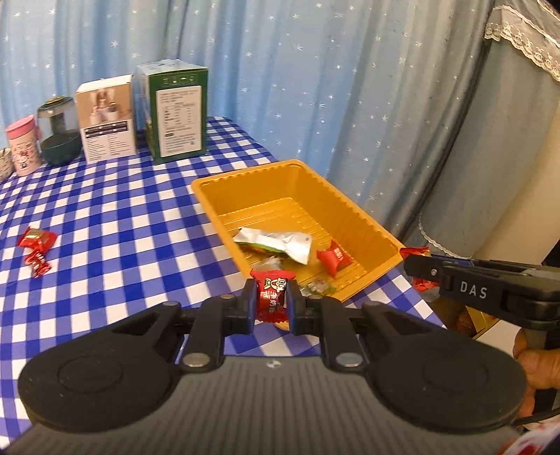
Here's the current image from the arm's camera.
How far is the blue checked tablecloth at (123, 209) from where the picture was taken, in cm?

40.3 centimetres.

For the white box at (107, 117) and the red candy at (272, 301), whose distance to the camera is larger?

The white box.

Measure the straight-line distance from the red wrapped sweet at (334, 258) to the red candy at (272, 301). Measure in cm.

22.3 centimetres.

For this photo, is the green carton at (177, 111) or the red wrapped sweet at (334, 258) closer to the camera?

The red wrapped sweet.

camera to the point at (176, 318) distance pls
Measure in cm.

8.6 centimetres.

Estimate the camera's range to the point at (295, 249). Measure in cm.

35.7 centimetres.

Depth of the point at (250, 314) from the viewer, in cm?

9.5 centimetres.

